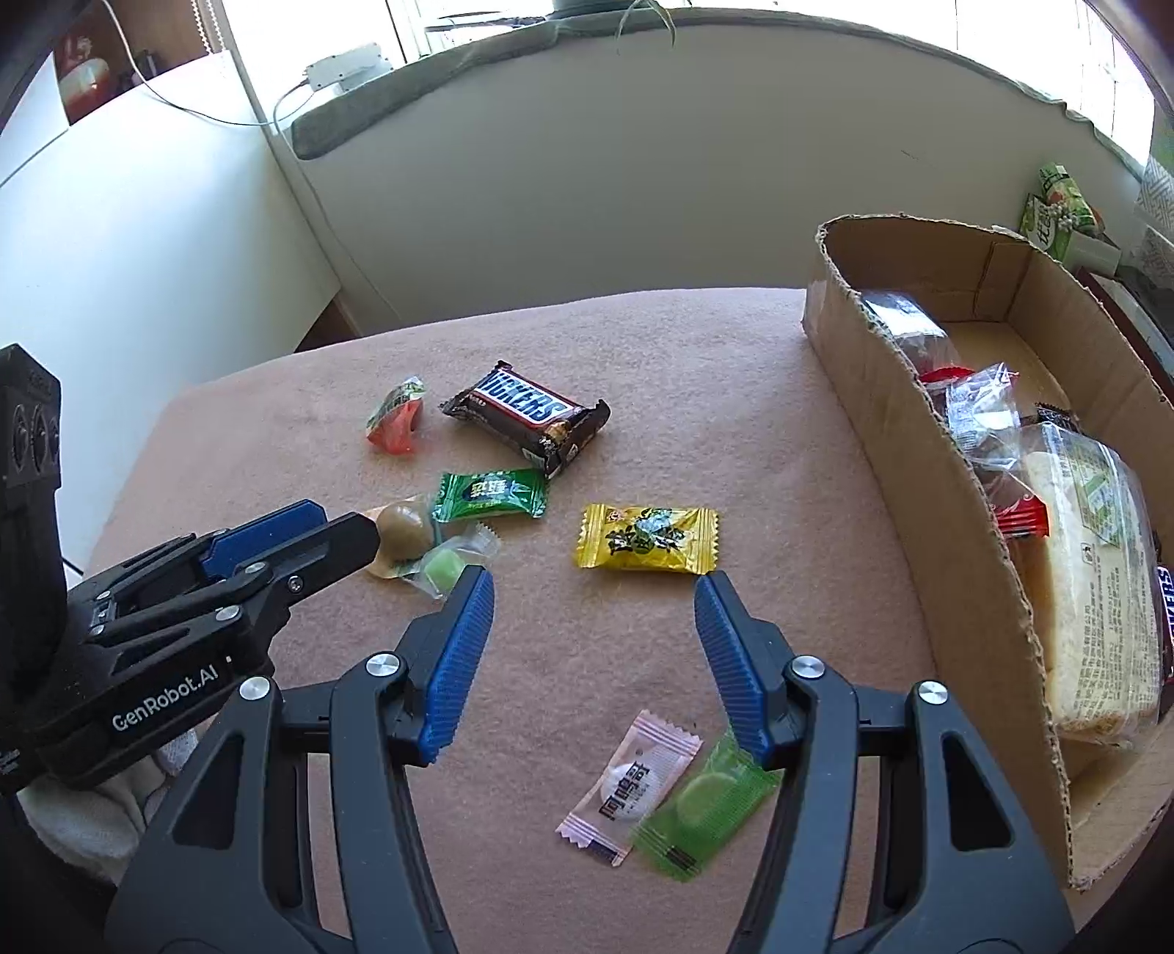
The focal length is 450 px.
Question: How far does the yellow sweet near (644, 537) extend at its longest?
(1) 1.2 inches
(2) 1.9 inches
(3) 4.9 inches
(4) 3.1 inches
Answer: 2

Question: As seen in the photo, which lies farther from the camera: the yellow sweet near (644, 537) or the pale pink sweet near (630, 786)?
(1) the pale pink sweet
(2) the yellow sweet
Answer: 2

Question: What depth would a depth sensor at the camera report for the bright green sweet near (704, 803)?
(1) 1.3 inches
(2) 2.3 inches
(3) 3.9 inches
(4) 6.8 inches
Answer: 3

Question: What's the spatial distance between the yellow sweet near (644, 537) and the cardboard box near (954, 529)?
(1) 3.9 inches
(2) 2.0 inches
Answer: 1

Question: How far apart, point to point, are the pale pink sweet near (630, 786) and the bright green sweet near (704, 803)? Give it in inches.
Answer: 0.9 inches

